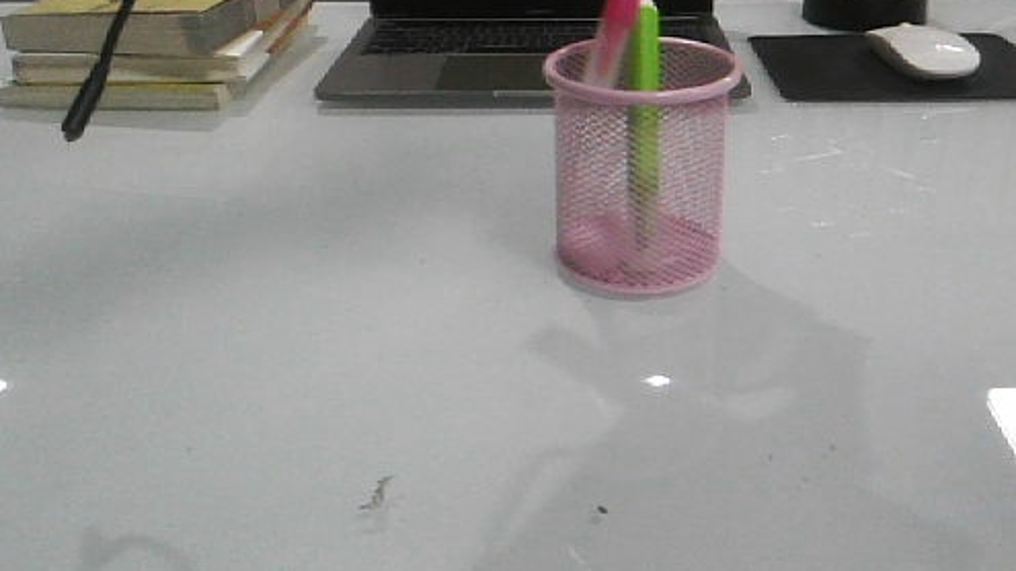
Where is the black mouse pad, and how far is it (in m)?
(891, 62), 0.741 m
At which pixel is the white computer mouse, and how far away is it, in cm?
(932, 52), 73.1 cm
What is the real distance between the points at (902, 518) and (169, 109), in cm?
55.3
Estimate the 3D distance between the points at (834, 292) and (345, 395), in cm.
22.4
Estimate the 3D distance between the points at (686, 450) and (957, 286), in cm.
18.1
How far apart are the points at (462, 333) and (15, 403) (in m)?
0.177
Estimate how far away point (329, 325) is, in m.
0.446
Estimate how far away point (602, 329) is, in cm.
44.4
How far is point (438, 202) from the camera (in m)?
0.565
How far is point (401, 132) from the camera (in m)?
0.663
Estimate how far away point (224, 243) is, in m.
0.518
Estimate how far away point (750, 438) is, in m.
0.373
